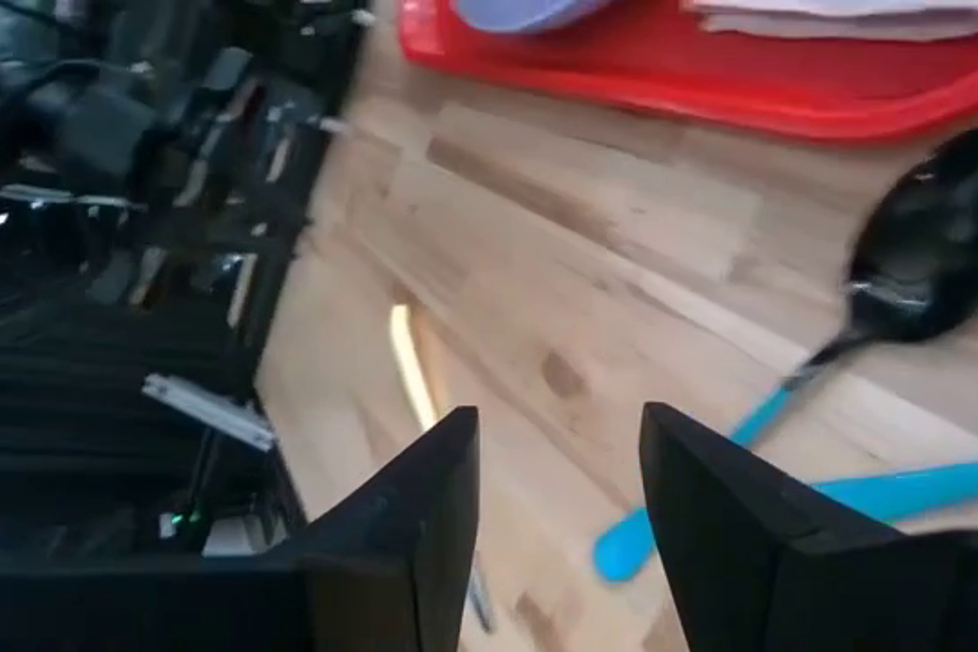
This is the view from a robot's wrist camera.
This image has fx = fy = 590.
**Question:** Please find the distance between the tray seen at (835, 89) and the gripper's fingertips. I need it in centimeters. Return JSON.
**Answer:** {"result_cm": 17.4}

